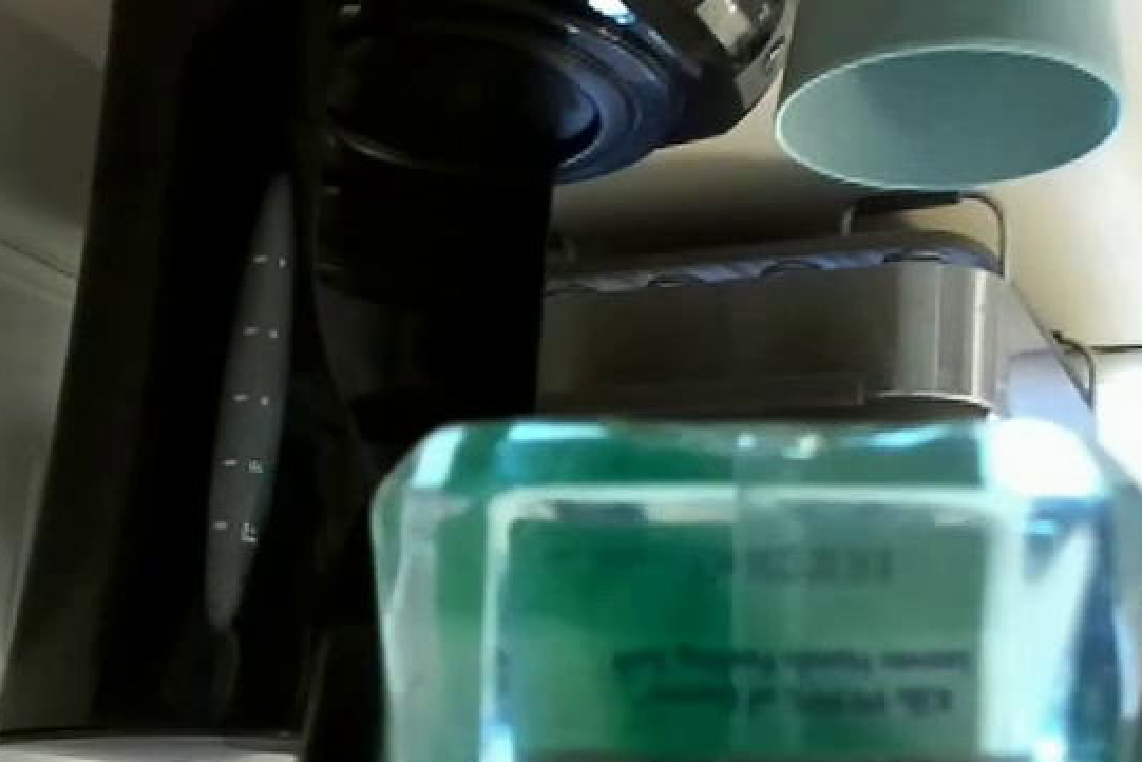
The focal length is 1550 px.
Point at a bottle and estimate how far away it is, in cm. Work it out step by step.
Pixel: (771, 640)
Edge pixels: (387, 730), (1140, 730)
Span in pixels = 1140 − 387 = 753 px
Real span ≈ 6.5 cm
Distance = focal length × real span ÷ span in pixels = 1550 × 6.5 ÷ 753 = 13.4 cm
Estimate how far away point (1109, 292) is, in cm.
87.9
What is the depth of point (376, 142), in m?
0.641
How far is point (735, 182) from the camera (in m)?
0.782
